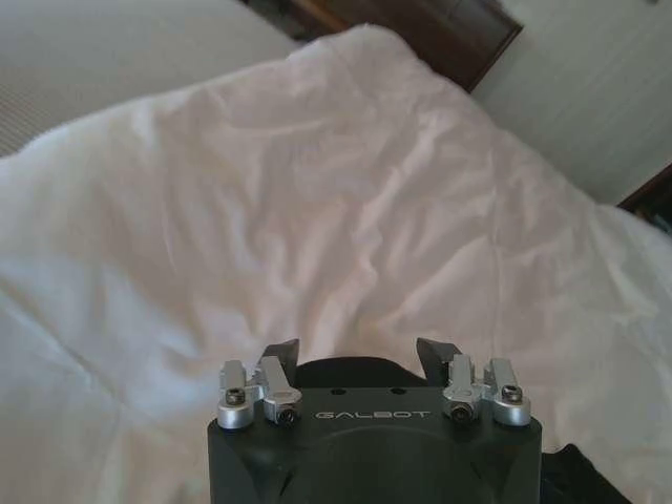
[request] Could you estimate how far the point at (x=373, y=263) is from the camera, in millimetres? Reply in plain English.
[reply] Measured from the camera, the point at (x=373, y=263) is 459 millimetres away.
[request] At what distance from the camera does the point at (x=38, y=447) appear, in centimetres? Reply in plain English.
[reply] From the viewpoint of this photo, the point at (x=38, y=447) is 20.7 centimetres away.
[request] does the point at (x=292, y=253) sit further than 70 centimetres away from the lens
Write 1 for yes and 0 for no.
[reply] 0
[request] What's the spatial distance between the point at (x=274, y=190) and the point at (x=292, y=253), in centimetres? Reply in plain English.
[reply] The vector from the point at (x=274, y=190) to the point at (x=292, y=253) has a length of 8.2 centimetres.
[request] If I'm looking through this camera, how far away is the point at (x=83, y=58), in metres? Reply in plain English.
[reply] From the viewpoint of this photo, the point at (x=83, y=58) is 0.701 metres away.
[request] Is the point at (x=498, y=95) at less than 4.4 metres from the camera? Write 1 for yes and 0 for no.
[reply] 1
